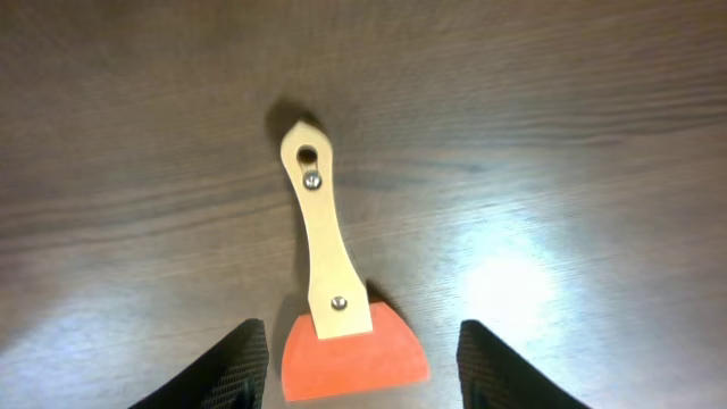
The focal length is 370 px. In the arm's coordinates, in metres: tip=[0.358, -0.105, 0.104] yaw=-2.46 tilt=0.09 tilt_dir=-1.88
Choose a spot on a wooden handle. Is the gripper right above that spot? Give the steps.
Wooden handle: pixel (307, 151)
Spot straight below the gripper: (345, 187)
Gap right in the picture ≈ -0.019 m
Gap up in the picture ≈ 0.023 m
Picture right, in the arm's axes = (cos(yaw), sin(yaw)) = (cos(-2.46), sin(-2.46)) = (-0.777, -0.630)
Picture up, in the arm's axes = (-sin(yaw), cos(yaw)) = (0.630, -0.777)
Move = gap right * picture right + gap up * picture up = -0.019 * (-0.777, -0.630) + 0.023 * (0.630, -0.777) = (0.029, -0.006) m
Goal = tip + move = (0.358, -0.105) + (0.029, -0.006) = (0.387, -0.111) m
Distance to move = sqrt(0.029^2 + (-0.006)^2) = 0.030 m
Lined up (within 0.02 m)? 0.030 >= 0.02, so no
